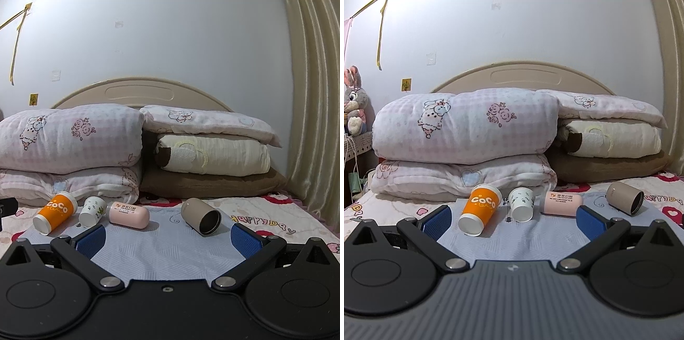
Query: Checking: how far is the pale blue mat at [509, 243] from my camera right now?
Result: About 0.408 m
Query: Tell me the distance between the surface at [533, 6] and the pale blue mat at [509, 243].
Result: About 1.309 m
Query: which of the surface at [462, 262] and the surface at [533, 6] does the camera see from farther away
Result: The surface at [533, 6]
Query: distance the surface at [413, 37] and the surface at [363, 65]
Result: About 0.467 m
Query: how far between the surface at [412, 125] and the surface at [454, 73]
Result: About 0.710 m
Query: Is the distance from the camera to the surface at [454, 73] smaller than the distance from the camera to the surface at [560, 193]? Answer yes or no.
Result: No
